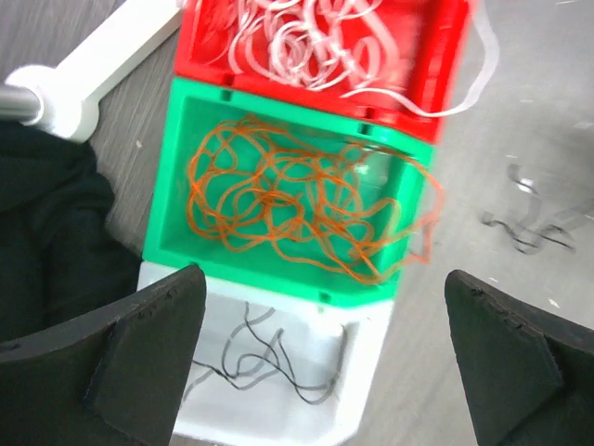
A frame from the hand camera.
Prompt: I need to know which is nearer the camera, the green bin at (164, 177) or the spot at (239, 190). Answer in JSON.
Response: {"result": "green bin at (164, 177)"}

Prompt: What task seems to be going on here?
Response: Stringy strands or cords seem to be getting sorted by colour into separate bins.

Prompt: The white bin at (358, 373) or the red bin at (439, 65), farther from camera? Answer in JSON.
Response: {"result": "white bin"}

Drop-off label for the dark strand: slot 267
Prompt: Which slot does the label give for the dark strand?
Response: Slot 267

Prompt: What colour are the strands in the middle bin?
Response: The strands in the middle bin are orange.

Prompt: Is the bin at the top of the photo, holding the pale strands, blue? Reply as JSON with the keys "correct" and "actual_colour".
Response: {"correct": false, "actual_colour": "red"}

